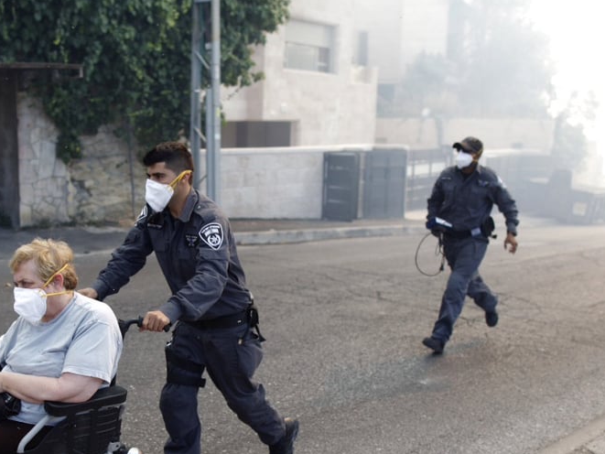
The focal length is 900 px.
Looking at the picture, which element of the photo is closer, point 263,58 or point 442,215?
point 442,215

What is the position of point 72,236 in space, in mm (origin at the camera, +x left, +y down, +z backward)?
(3772, 152, -14512)

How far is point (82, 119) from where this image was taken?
1505 centimetres

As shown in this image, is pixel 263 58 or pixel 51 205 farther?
pixel 263 58

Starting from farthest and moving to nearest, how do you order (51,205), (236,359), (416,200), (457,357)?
1. (416,200)
2. (51,205)
3. (457,357)
4. (236,359)

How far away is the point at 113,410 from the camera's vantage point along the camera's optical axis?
3.82m

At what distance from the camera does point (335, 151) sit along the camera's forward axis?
2092 cm

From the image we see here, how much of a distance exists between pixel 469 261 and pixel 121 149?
9.50 m

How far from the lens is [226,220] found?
473cm

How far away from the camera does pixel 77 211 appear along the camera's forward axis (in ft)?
51.2

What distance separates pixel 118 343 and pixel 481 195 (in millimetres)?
5121

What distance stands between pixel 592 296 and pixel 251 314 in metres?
7.62

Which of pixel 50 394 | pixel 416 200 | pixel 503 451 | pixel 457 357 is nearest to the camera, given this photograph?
pixel 50 394

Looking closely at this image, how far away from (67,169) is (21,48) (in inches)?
88.6

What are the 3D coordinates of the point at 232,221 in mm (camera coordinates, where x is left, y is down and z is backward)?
(1429, -122, -18351)

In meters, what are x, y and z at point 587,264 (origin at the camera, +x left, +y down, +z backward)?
(-4.34, 0.59, -14.14)

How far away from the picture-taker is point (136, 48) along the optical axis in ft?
50.2

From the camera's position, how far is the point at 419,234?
1990 centimetres

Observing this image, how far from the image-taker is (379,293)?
1075cm

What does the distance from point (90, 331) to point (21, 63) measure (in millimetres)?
10207

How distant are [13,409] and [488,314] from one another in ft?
19.7

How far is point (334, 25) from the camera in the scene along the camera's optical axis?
25.8 meters

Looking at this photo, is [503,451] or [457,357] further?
[457,357]
